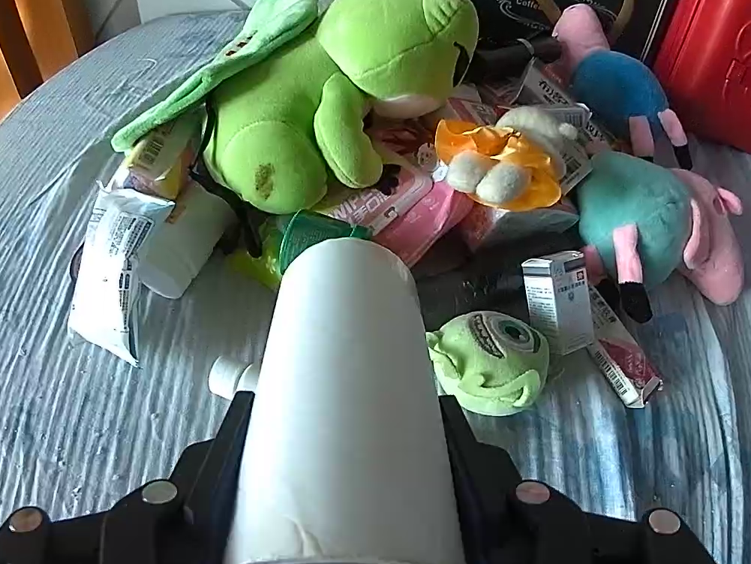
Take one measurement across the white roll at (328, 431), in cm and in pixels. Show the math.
Real size ≈ 4.1 cm
Endpoints: (250, 417), (446, 453)
Size in the image = √((446 − 250)² + (453 − 417)²) = 199 px
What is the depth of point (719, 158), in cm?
43.8
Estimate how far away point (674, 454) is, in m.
0.242
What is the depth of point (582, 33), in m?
0.396
